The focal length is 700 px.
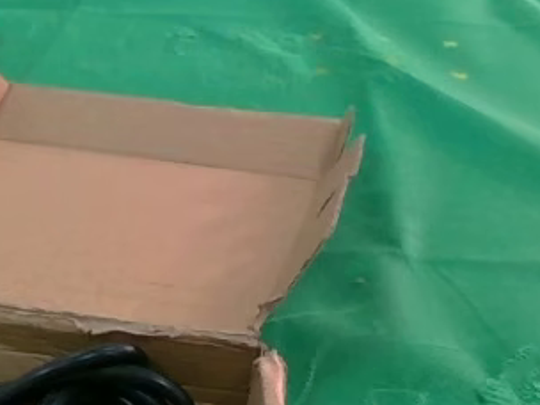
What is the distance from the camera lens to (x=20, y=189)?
0.38m

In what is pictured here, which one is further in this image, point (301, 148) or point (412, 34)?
point (412, 34)

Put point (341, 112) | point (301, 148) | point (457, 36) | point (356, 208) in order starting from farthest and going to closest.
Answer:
1. point (457, 36)
2. point (341, 112)
3. point (301, 148)
4. point (356, 208)

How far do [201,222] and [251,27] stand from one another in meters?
0.28

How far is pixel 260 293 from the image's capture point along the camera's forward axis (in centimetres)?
29.9

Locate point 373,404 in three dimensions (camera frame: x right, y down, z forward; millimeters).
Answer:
(43, 82, 293)

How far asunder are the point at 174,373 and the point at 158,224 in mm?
102

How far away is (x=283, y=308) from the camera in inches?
13.20

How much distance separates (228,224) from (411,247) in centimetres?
9.6

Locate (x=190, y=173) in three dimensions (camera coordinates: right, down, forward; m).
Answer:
(-0.047, -0.018, 0.414)

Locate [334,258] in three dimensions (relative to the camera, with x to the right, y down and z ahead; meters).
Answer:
(0.033, 0.028, 0.363)

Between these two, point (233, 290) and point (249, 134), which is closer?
point (233, 290)

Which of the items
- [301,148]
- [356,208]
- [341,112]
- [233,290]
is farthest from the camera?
[341,112]

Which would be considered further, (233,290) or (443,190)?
(443,190)

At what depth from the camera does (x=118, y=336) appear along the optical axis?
0.27 m

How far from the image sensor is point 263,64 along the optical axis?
0.54 metres

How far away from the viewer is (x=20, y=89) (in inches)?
18.79

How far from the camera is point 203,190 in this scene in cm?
39.4

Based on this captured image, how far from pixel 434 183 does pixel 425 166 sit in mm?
19

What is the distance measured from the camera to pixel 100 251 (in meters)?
0.33

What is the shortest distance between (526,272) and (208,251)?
0.522 feet

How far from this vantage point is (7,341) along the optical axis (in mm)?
282
